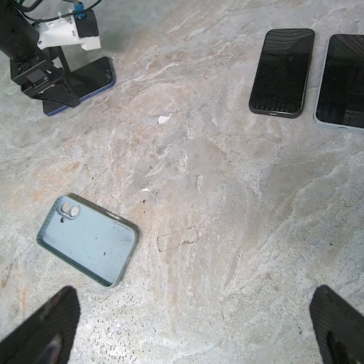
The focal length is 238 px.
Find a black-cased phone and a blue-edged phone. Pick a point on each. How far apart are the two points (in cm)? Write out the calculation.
Black-cased phone: at (282, 72), depth ≈ 35.6 cm
Blue-edged phone: at (97, 73), depth ≈ 45.4 cm
Gap in the image plane ≈ 31.8 cm
Depth gap = 45.4 − 35.6 = 9.8 cm
Straight-line distance = √(gap in the image plane² + depth gap²) = √(31.8² + 9.8²) = 33.3 cm
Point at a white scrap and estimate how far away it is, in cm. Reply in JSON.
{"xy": [163, 119], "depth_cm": 38.7}
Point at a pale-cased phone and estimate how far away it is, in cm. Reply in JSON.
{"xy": [349, 80], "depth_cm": 32.5}
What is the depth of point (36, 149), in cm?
42.7
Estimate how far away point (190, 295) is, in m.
0.28
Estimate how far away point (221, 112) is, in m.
0.37
